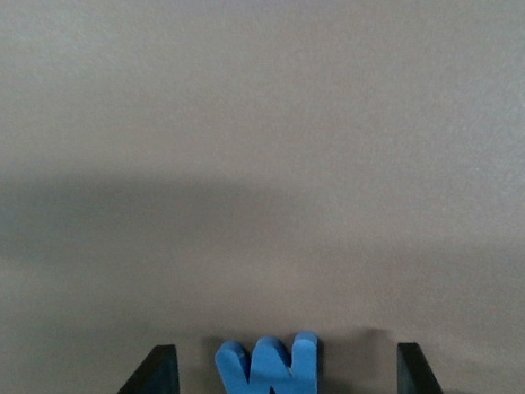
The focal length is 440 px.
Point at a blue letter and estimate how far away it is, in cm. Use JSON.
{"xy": [292, 377], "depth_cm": 16.3}
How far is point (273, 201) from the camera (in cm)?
16.8
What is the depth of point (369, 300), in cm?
16.6
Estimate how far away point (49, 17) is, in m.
0.171
